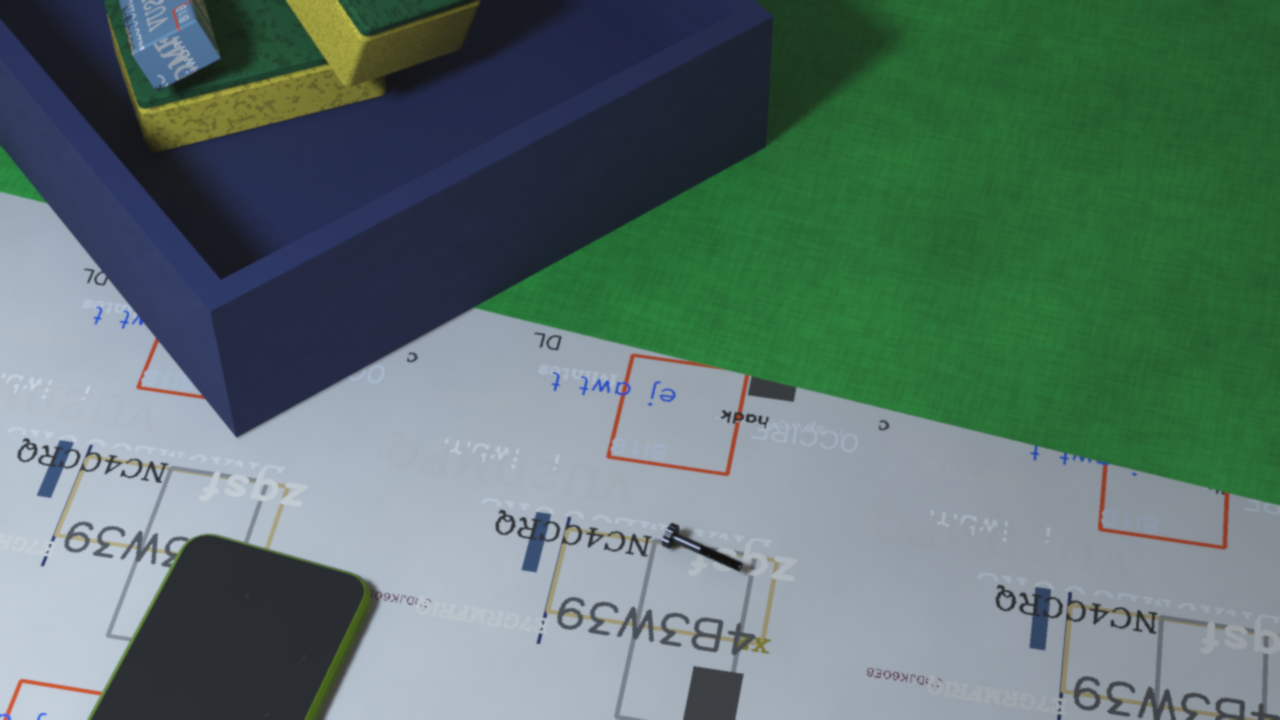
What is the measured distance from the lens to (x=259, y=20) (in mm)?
1046

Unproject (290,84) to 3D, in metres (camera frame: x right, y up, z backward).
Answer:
(-0.147, 0.116, -1.038)

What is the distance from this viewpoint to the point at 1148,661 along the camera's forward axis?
34.96 inches

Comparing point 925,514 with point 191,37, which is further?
point 191,37

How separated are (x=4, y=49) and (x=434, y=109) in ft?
0.60

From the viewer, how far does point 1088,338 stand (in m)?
0.98

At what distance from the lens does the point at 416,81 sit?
106.9 centimetres

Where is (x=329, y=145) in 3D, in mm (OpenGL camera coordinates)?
(-131, 91, -1045)

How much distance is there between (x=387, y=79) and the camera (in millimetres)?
1070

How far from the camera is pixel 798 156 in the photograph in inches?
41.15

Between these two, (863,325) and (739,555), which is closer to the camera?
(739,555)

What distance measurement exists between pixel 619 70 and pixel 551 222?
11.5cm

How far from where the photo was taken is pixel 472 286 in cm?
98.2

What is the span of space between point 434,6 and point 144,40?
11.7cm

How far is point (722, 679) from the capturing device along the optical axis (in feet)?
2.90

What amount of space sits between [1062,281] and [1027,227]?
3.2 cm

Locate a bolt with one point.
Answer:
[697, 547]
